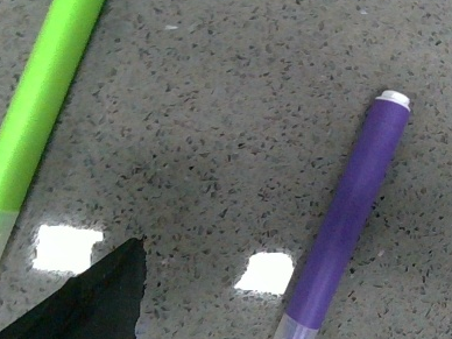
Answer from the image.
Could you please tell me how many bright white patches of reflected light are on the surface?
There are two bright white patches of reflected light.

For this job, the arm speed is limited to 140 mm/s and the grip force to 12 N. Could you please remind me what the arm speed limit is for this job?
140 mm/s

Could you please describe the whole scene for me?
A purple marker pen and a bright green pen-like object lie on a grey speckled surface. Two bright patches of light reflect off the surface, and a dark shape, probably part of the gripper, shows at the lower left.

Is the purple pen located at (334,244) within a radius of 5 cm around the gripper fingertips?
No

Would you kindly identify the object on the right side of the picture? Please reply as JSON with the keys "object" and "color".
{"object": "marker pen", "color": "purple"}

